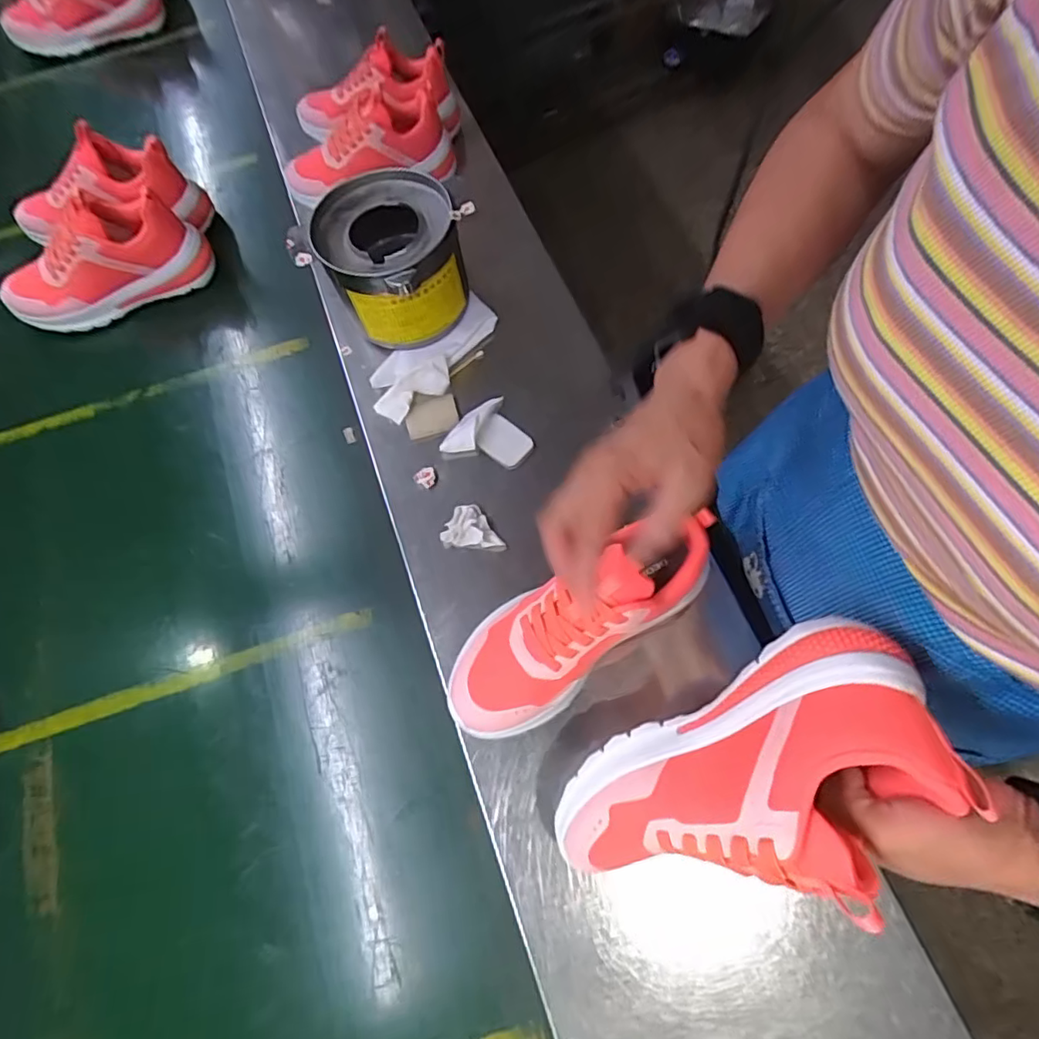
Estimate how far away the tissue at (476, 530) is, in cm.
54.3
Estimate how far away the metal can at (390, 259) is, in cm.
60.1
